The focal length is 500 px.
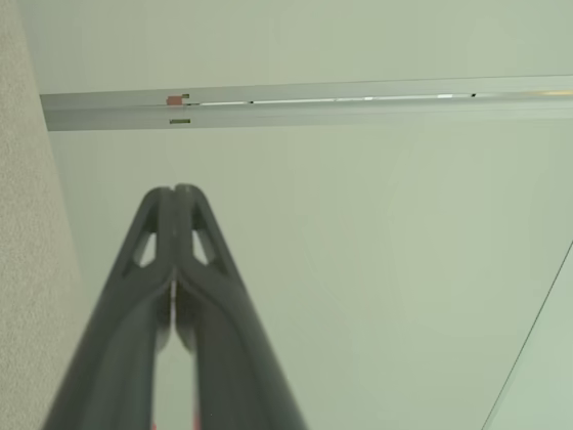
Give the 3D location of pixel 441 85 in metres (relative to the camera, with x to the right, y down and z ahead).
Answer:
(0.219, -0.190, 0.788)

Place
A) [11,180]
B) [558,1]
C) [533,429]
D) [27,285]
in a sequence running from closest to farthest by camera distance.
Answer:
[11,180] < [27,285] < [558,1] < [533,429]

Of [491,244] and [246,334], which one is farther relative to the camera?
[491,244]

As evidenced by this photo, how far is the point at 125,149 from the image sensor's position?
0.81 m

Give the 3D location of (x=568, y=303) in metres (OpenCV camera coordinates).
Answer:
(0.512, 0.162, 1.092)

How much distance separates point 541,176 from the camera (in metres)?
0.91

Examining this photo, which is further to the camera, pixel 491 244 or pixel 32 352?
pixel 491 244

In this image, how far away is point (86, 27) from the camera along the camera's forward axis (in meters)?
0.67

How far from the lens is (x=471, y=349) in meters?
1.19

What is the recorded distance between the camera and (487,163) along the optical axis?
889mm

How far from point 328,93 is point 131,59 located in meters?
0.30

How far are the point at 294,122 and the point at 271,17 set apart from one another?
0.569 ft

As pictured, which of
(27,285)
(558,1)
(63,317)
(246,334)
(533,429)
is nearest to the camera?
(246,334)

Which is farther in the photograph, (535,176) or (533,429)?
(533,429)

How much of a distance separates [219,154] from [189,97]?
0.378 feet

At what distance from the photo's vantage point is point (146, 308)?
0.231ft

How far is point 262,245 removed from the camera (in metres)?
0.97

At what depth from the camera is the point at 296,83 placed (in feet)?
2.56

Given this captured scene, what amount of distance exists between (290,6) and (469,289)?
648 millimetres

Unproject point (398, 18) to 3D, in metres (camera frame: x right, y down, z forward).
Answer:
(0.152, -0.273, 0.729)

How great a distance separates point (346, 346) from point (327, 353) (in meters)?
0.04

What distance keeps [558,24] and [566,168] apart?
0.25 m

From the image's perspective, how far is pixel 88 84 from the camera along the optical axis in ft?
2.39
